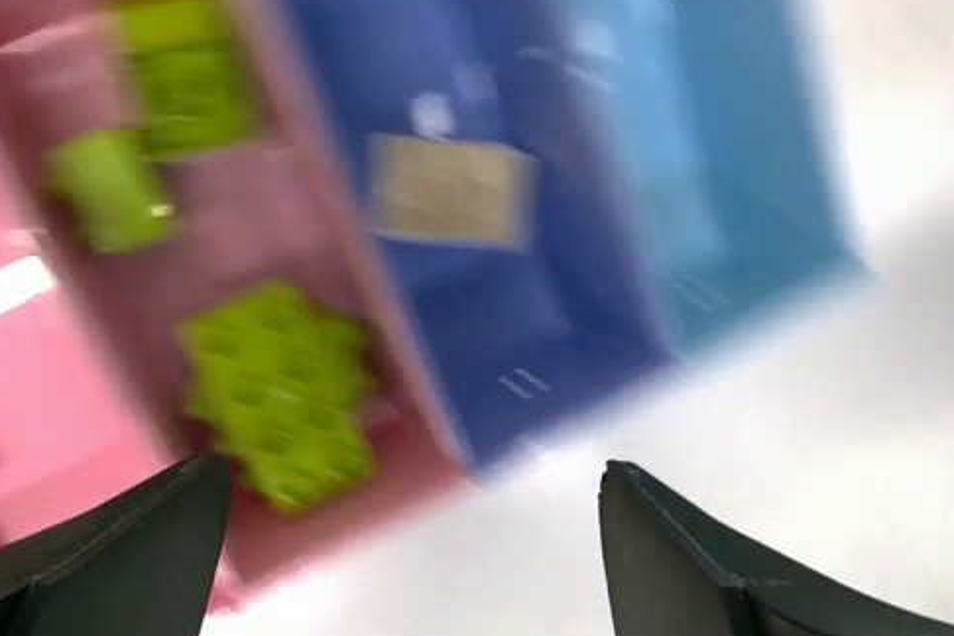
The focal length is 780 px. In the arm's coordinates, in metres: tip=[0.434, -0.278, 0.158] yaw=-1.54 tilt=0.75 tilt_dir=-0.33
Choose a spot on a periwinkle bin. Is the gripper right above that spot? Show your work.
Periwinkle bin: pixel (419, 6)
Where the gripper would land: (326, 392)
Error right in the image ~ 0.042 m
Error up in the image ~ 0.121 m
Image right, in the arm's axes = (cos(yaw), sin(yaw)) = (cos(-1.54), sin(-1.54)) = (0.031, -1.000)
Image up, in the arm's axes = (-sin(yaw), cos(yaw)) = (1.000, 0.031)
Move = error right * image right + error up * image up = 0.042 * (0.031, -1.000) + 0.121 * (1.000, 0.031) = (0.122, -0.038) m
Goal = tip + move = (0.434, -0.278) + (0.122, -0.038) = (0.556, -0.316) m
Length of the move = sqrt(0.122**2 + (-0.038)**2) = 0.128 m
Lined up (within 0.02 m)? 0.128 >= 0.02, so no
